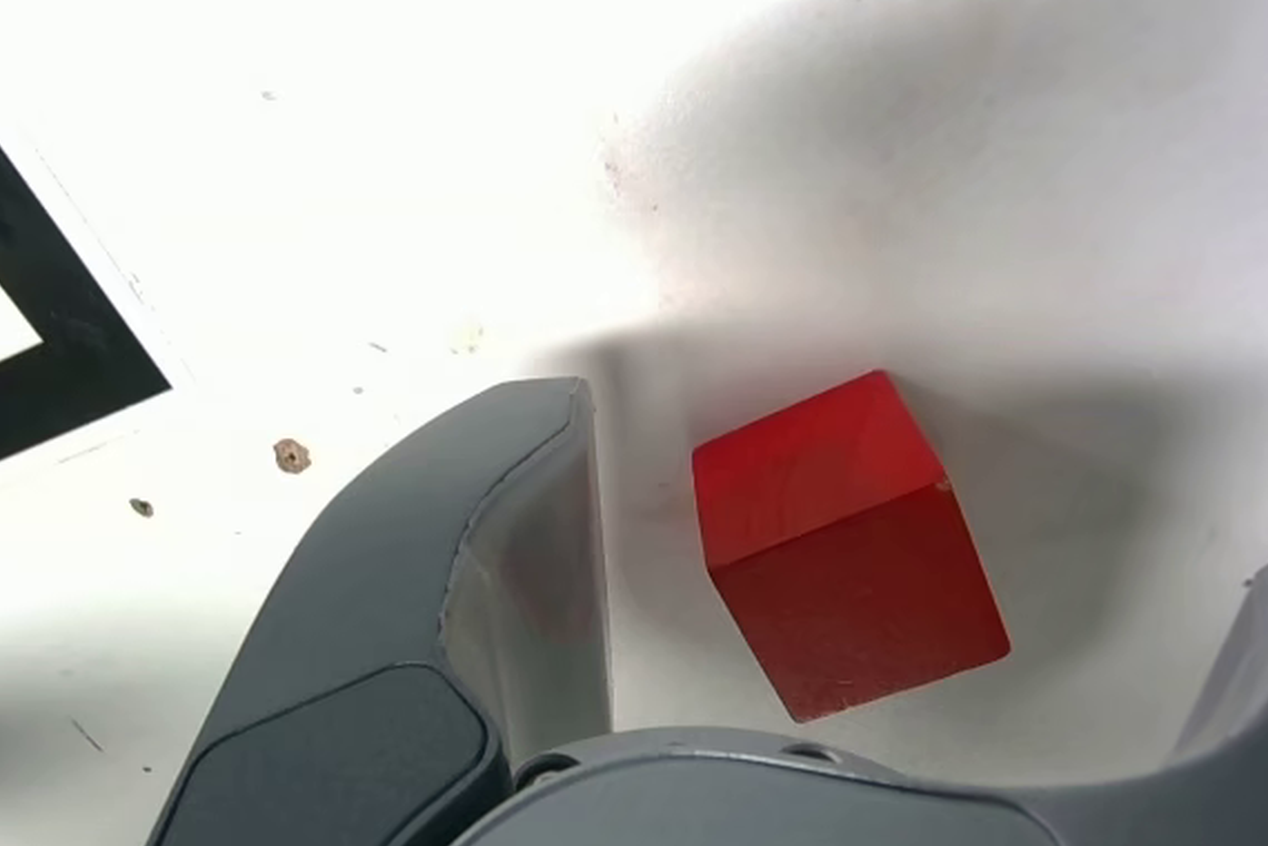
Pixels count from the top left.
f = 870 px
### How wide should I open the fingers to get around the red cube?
It's about 3.9 cm across.

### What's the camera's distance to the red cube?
That's 13.6 cm.

